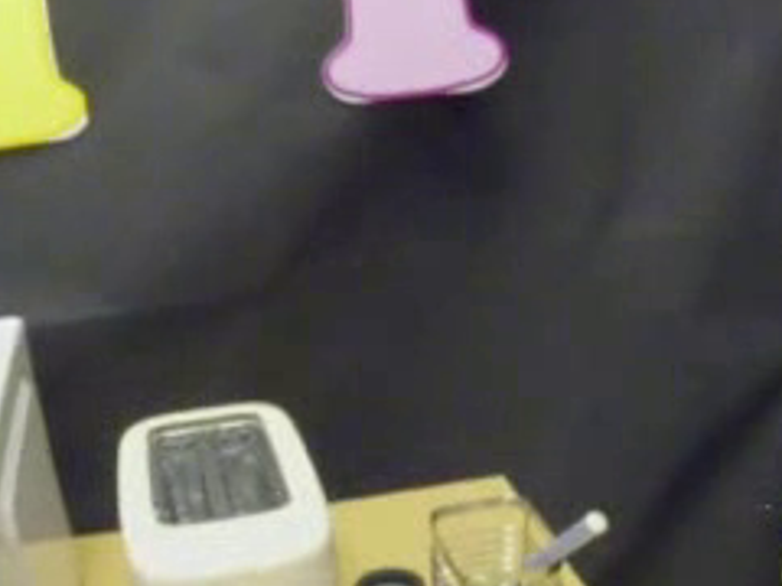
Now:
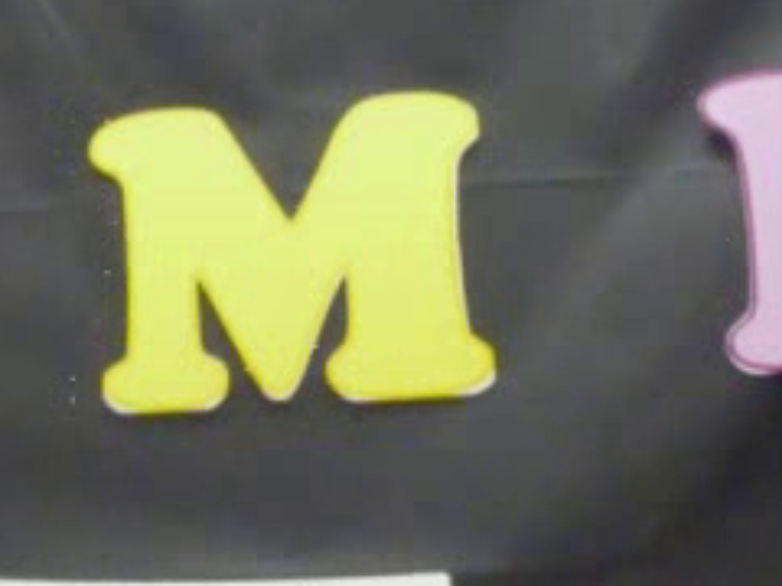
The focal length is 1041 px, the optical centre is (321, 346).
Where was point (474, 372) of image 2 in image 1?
[65, 117]
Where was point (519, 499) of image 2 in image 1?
[123, 244]
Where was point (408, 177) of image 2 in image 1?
out of view
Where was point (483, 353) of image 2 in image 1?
[74, 96]
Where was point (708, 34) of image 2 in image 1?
out of view
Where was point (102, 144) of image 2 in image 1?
out of view
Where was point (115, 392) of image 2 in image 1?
out of view
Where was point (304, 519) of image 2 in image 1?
out of view
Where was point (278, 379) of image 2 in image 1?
out of view
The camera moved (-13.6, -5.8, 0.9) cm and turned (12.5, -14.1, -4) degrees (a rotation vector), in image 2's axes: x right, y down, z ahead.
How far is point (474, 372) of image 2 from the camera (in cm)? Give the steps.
Match in image 1: (65, 117)
Lens distortion: too large to triangulate
Depth by eye ≈ 96.1 cm
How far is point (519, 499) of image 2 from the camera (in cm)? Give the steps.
Match in image 1: (123, 244)
Lens distortion: too large to triangulate
Depth by eye ≈ 95.9 cm
